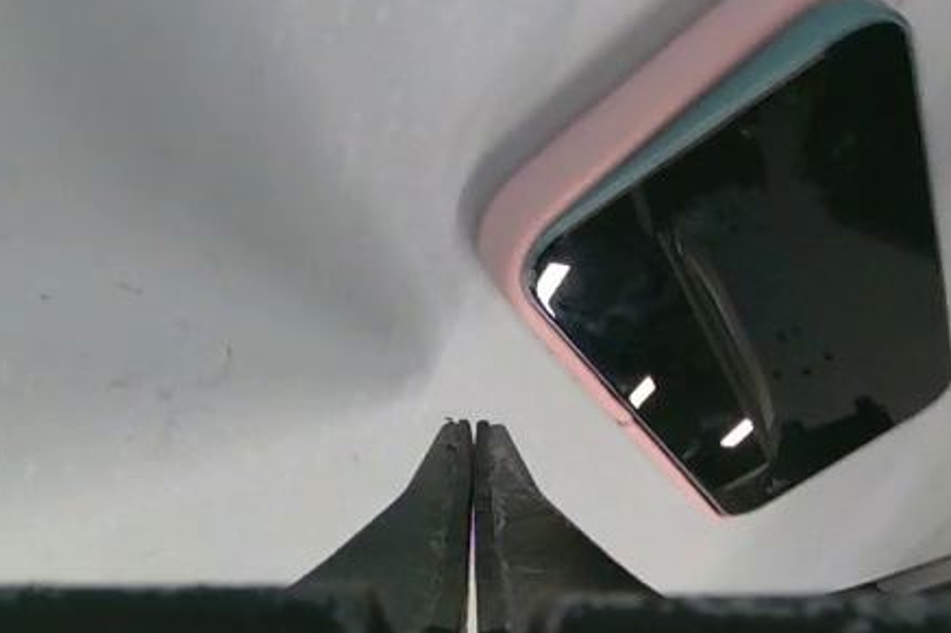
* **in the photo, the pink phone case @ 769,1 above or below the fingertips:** above
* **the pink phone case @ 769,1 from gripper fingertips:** 8 cm
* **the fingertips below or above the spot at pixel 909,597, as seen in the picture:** above
